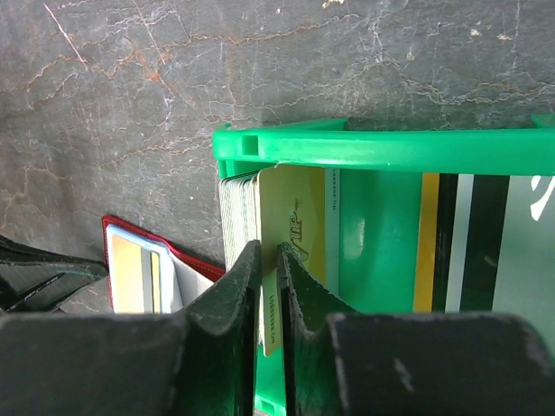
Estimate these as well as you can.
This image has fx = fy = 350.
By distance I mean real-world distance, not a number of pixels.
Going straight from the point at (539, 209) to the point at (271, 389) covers 13.5 cm.
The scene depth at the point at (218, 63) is 21.2 cm.
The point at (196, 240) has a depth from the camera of 26.5 cm.
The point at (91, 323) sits 3.4 cm from the camera.
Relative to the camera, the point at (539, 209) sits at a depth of 14.1 cm.
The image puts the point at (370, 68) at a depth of 16.8 cm.
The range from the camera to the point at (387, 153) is 9.6 cm.
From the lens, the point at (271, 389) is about 15.6 cm away.
